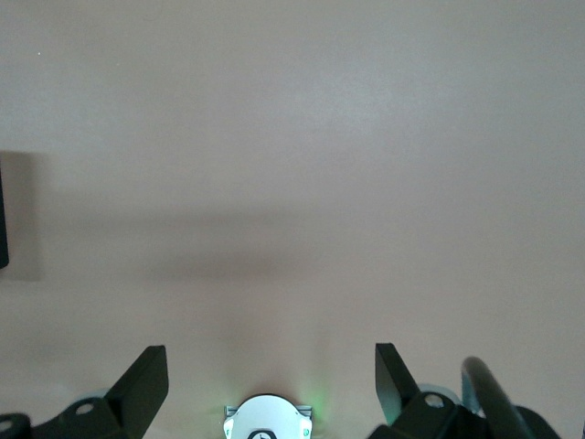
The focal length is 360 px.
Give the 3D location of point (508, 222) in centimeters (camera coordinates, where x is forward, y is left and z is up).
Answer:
(66.8, -40.7, -0.3)

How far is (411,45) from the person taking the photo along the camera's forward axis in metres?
0.608

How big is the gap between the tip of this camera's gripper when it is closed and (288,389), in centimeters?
66.6

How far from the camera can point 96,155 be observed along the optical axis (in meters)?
0.661

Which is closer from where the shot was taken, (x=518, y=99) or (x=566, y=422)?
(x=518, y=99)

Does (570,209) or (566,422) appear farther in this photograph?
(566,422)

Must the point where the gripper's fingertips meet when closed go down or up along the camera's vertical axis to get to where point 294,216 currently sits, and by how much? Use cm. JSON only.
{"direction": "up", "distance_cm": 6.9}

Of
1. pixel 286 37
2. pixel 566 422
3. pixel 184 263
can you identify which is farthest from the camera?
pixel 566 422

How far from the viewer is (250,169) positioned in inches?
25.96

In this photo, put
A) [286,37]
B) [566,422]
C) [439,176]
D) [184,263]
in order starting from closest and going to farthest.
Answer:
[286,37] < [439,176] < [184,263] < [566,422]

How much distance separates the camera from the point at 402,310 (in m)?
0.712

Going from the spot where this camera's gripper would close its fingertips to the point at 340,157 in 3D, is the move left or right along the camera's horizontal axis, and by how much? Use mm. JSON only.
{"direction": "right", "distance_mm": 95}

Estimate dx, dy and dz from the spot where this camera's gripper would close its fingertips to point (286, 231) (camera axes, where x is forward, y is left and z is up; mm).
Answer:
(519, 5, 39)

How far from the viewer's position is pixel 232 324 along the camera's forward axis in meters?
0.728

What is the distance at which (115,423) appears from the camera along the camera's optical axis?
100mm

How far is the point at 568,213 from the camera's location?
662mm

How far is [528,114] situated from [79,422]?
755mm

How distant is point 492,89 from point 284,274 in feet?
1.666

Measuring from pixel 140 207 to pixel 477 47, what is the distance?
2.219ft

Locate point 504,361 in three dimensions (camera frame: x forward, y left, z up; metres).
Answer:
(0.730, -0.436, -0.293)

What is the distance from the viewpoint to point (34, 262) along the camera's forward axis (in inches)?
27.95

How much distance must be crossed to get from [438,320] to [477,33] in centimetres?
53.7

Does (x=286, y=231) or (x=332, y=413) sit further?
(x=332, y=413)

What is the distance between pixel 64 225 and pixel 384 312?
660 millimetres

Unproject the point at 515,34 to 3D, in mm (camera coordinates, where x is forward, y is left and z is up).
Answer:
(600, -377, 320)

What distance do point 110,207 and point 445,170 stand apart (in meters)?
0.641

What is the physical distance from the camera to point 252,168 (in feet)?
2.162
